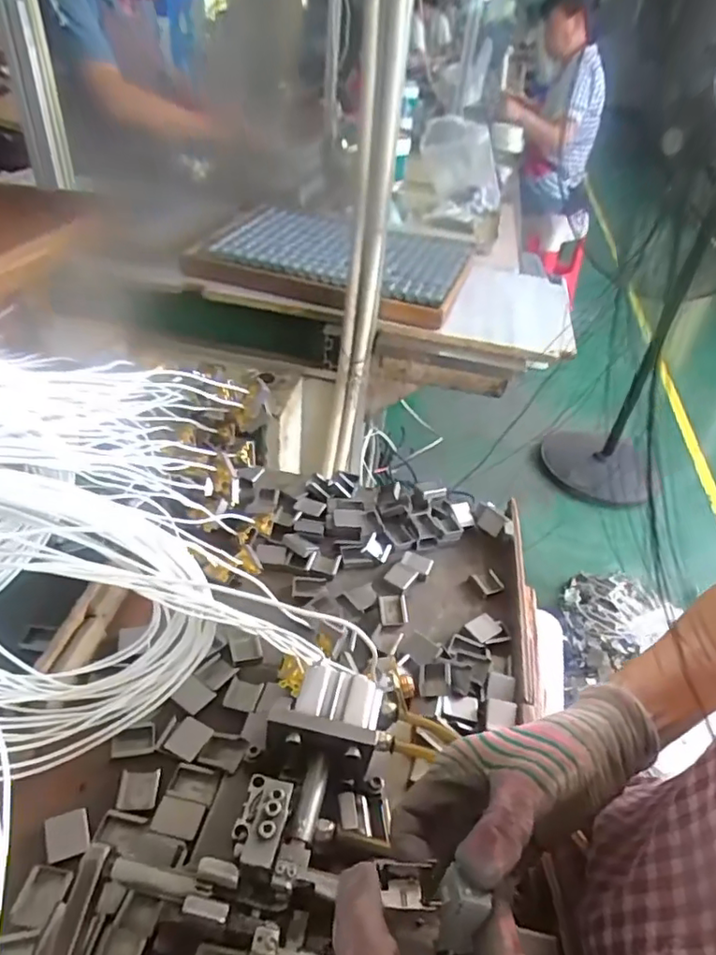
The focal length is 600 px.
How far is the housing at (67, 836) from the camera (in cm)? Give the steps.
Endpoints: (66, 812), (66, 861)
Physical size ≈ 3.4 cm
Apparent size = 861 - 812 = 49 px
Distance = focal length × physical size / apparent size = 600 × 3.4 / 49 = 41.6 cm
